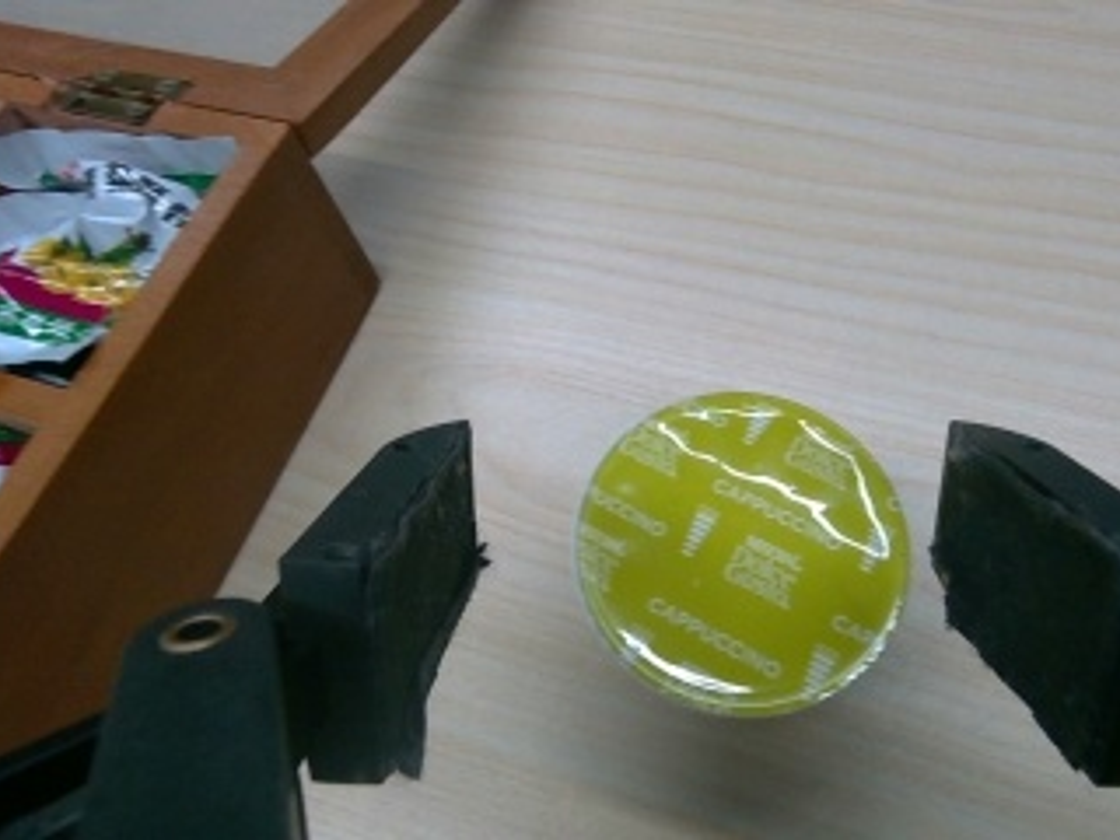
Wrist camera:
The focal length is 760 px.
need width of the yellow-green Cappuccino lid at (740, 516)
In centimetres, please. Tell me briefly.
The real-world width of the yellow-green Cappuccino lid at (740, 516) is close to 5.2 cm.

